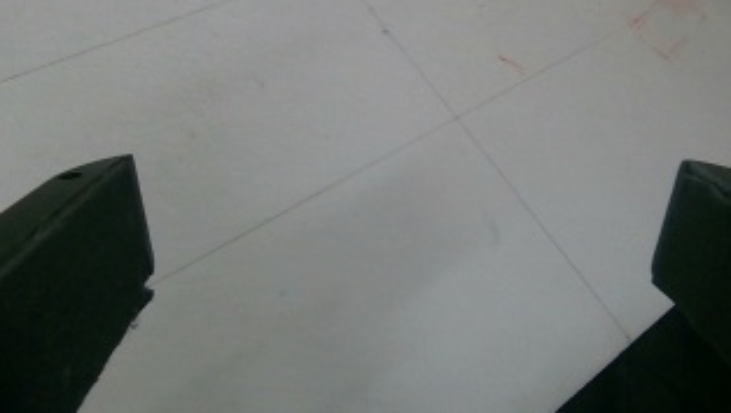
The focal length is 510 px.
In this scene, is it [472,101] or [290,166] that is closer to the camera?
[290,166]

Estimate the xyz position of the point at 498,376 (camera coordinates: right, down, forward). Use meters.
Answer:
(0.044, 0.057, 0.166)

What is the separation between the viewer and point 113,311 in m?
0.077

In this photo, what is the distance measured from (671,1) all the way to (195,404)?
0.936 ft

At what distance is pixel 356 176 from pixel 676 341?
0.434ft

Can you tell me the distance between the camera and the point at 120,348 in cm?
14.9

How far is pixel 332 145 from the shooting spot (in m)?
0.190

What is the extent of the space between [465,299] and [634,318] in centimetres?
6.5

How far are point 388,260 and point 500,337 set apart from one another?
0.153 feet

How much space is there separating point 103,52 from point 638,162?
217mm

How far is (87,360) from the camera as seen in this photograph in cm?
7.1

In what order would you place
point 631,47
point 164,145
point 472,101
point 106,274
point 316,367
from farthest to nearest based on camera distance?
1. point 631,47
2. point 472,101
3. point 164,145
4. point 316,367
5. point 106,274

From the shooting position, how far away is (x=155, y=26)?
7.76 inches

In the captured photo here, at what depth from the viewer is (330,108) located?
196 mm

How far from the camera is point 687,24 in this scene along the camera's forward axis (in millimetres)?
253

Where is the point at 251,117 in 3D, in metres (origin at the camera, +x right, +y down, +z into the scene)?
(-0.042, -0.033, 0.188)

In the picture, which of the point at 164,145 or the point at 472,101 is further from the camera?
the point at 472,101

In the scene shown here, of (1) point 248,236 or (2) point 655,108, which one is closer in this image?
(1) point 248,236

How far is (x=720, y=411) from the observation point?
0.570 feet

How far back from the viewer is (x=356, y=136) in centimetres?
19.4

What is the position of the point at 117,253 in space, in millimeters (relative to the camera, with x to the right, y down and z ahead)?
(-38, 7, 78)

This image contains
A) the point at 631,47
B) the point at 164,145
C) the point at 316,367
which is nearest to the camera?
the point at 316,367

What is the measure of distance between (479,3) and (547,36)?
3.4 cm
